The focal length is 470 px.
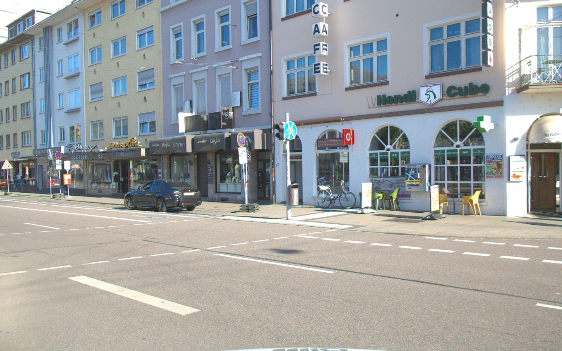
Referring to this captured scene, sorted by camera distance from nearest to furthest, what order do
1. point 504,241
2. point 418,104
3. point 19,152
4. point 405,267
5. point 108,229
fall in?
point 405,267 < point 504,241 < point 108,229 < point 418,104 < point 19,152

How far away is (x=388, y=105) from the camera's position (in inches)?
779

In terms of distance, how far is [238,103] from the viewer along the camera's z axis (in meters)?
25.9

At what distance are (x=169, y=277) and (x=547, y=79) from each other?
45.5 feet

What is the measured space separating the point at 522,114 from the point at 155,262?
45.2 ft

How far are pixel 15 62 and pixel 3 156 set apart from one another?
10.0 meters

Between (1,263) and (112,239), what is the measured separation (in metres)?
3.19

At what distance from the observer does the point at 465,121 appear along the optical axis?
69.1 feet

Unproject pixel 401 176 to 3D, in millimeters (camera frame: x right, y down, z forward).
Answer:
(4800, 150, 19630)

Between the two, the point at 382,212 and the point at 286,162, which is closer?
the point at 382,212

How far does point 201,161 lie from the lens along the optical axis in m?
28.6

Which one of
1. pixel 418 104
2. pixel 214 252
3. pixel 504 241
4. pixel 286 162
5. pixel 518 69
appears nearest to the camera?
pixel 214 252

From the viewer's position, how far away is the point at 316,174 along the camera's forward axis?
74.6 ft

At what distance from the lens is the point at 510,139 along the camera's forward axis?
16.5 m

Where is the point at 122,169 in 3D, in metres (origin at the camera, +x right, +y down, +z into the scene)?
(-12.41, -0.23, 35.88)

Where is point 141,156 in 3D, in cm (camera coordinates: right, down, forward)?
(-1005, -109, 3292)

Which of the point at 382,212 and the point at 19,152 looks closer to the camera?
the point at 382,212

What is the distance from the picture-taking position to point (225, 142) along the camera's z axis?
25.3 metres

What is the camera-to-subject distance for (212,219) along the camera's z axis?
1609 cm

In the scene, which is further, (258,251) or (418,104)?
(418,104)

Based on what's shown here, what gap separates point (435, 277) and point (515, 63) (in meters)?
12.2

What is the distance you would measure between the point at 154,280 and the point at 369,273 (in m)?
3.16

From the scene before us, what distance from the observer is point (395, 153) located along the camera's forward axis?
19832mm
